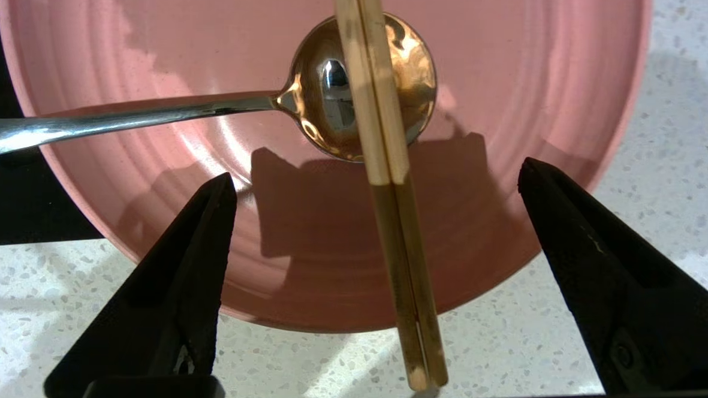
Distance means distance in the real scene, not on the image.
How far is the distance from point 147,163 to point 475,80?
0.408ft

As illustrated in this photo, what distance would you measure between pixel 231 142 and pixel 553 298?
0.147m

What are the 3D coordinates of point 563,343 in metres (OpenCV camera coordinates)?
(0.091, 0.063, 0.167)

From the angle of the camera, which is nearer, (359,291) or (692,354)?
(692,354)

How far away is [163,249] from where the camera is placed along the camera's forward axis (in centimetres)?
8.2

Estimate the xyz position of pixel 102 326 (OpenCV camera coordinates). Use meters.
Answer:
(-0.044, 0.022, 0.065)

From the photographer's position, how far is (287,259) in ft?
0.475

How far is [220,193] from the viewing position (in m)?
0.102

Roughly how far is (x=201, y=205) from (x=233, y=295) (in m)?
0.047

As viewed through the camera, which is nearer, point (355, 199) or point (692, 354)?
point (692, 354)

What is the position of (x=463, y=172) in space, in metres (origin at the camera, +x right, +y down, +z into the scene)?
(0.043, -0.010, 0.152)

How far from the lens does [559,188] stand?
0.327 ft

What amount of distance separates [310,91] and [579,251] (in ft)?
0.306

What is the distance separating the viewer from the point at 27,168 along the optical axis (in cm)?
13.8

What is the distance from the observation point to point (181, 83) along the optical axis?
0.137m

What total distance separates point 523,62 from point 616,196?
71mm

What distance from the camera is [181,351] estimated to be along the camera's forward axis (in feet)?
0.237

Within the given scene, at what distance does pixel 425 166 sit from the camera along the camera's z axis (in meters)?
0.152

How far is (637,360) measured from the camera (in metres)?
0.070

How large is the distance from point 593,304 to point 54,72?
161 millimetres

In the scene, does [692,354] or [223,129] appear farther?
[223,129]
